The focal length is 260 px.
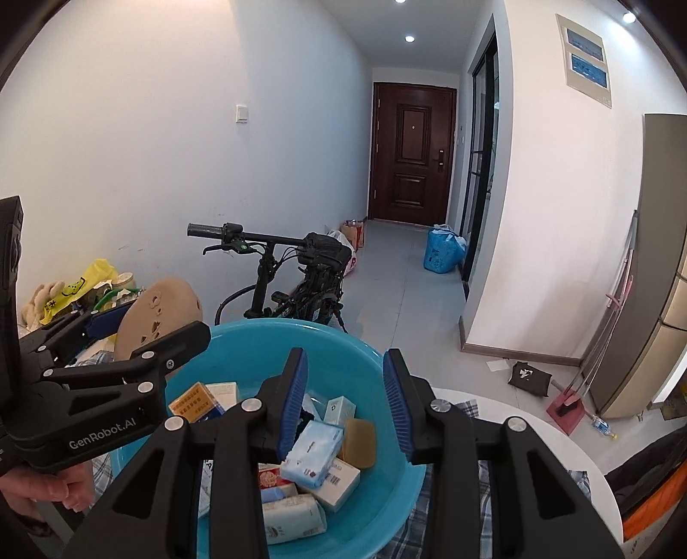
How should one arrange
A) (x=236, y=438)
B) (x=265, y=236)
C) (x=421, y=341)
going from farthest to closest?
(x=421, y=341)
(x=265, y=236)
(x=236, y=438)

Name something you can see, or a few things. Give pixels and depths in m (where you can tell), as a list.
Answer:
- blue basin [257,344]: 0.364 m
- white bench [565,446]

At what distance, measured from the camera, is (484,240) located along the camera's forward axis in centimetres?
136.3

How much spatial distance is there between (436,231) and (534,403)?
1820mm

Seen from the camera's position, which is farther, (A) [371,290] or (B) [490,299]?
(A) [371,290]

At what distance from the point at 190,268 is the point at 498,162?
161.5 cm

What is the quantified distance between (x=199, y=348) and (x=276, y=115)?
5.113 ft

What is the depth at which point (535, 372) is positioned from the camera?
1.216m

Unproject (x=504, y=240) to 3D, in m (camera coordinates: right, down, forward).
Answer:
(0.821, -0.237, 1.145)

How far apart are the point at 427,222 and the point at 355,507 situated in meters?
3.993

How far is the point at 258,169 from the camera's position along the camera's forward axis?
4.172 ft

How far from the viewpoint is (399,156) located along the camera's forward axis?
3461 mm

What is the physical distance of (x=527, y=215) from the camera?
1.042 m

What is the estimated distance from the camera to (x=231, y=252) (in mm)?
1219

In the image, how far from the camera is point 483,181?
1.880m

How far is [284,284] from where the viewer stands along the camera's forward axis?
5.990 ft

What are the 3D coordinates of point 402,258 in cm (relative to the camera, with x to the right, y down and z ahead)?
(63.3, -30.7, 276.1)

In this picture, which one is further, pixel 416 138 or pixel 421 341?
pixel 416 138
